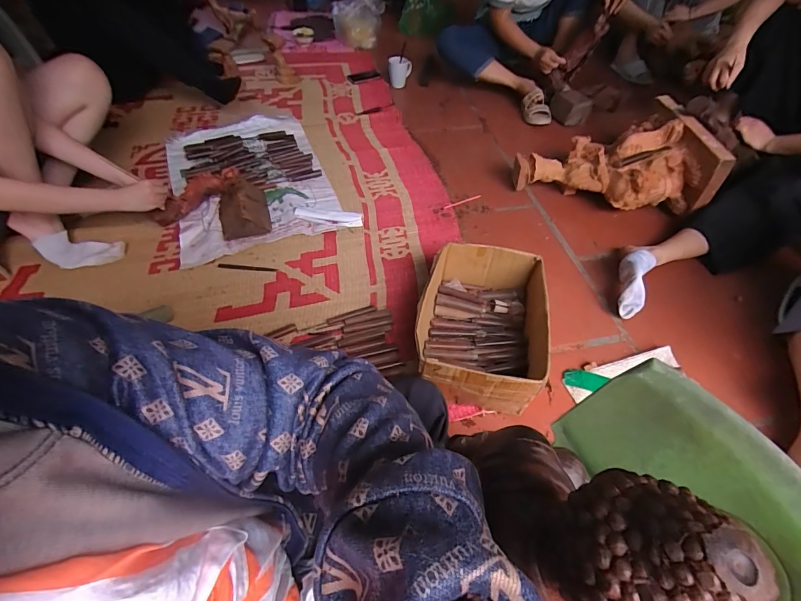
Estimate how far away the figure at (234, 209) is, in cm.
103.5
